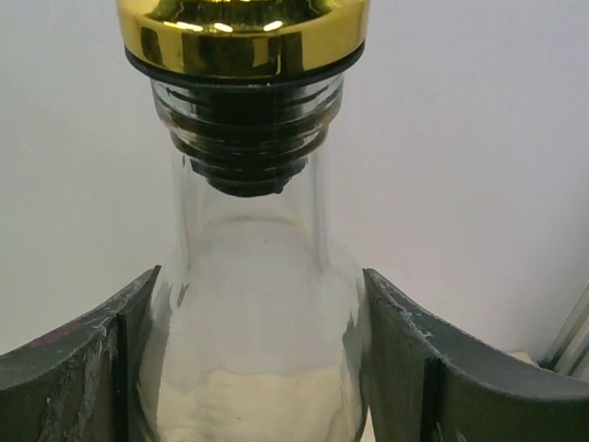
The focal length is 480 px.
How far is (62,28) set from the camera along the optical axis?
0.994 feet

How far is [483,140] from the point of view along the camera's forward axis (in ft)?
1.300

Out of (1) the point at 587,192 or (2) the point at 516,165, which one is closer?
(2) the point at 516,165

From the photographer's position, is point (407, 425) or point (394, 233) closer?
point (407, 425)

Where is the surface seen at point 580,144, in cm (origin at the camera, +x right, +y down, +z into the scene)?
(24.2, -6.5, 41.1)

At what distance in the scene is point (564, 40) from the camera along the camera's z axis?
1.149ft

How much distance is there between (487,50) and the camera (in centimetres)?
34.8

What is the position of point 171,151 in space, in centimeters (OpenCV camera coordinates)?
(-9.6, -5.4, 36.9)

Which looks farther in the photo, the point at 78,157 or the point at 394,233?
the point at 394,233

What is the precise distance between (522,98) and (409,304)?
0.323 meters

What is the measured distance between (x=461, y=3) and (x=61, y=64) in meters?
0.275

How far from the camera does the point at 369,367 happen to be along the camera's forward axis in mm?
132

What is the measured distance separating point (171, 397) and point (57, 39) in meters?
0.291

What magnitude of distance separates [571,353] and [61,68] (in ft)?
1.977

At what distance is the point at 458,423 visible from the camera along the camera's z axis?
0.230 ft

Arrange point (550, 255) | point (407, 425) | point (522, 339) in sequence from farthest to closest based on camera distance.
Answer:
point (522, 339) → point (550, 255) → point (407, 425)

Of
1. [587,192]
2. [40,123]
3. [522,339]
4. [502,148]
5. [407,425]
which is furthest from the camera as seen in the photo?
[522,339]

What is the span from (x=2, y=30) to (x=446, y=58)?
303 millimetres

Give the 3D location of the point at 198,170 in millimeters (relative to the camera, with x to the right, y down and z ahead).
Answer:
(-17, -9, 83)

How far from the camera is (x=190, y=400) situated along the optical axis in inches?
3.83

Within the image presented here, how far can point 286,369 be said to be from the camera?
99mm

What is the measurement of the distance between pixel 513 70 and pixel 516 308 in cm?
29.1

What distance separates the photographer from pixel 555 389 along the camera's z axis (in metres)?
0.064
